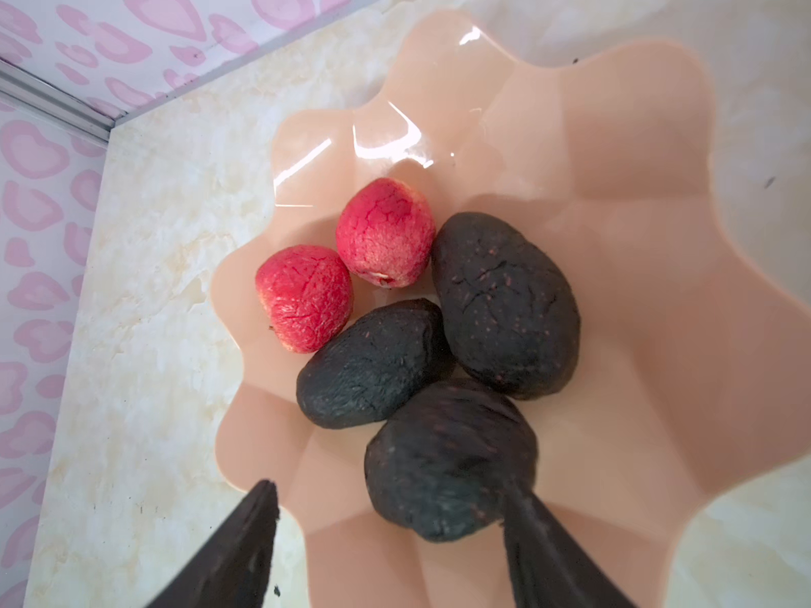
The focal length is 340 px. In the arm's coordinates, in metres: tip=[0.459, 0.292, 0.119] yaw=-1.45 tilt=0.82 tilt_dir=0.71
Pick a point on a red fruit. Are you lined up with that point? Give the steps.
Red fruit: at (305, 292)
Where the gripper would land if lowered vertically: (427, 470)
Error right in the image ≈ -0.068 m
Error up in the image ≈ 0.069 m
Image right, in the arm's axes = (cos(yaw), sin(yaw)) = (cos(-1.45), sin(-1.45)) = (0.121, -0.993)
Image up, in the arm's axes = (-sin(yaw), cos(yaw)) = (0.993, 0.121)
Move = error right × image right + error up × image up = -0.068 × (0.121, -0.993) + 0.069 × (0.993, 0.121) = (0.060, 0.076) m
Goal = tip + move = (0.459, 0.292) + (0.060, 0.076) = (0.519, 0.368) m
Length of the move = √(0.060² + 0.076²) = 0.097 m
Lined up (within 0.02 m)? 0.097 ≥ 0.02, so no
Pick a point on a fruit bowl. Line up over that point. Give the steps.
Fruit bowl: at (706, 392)
Where the gripper would land if lowered vertically: (427, 470)
Error right in the image ≈ 0.084 m
Error up in the image ≈ 0.025 m
Image right, in the arm's axes = (cos(yaw), sin(yaw)) = (cos(-1.45), sin(-1.45)) = (0.121, -0.993)
Image up, in the arm's axes = (-sin(yaw), cos(yaw)) = (0.993, 0.121)
Move = error right × image right + error up × image up = 0.084 × (0.121, -0.993) + 0.025 × (0.993, 0.121) = (0.035, -0.080) m
Goal = tip + move = (0.459, 0.292) + (0.035, -0.080) = (0.494, 0.212) m
Length of the move = √(0.035² + (-0.080)²) = 0.087 m
Lined up to begin with (within 0.02 m)? 0.087 ≥ 0.02, so no
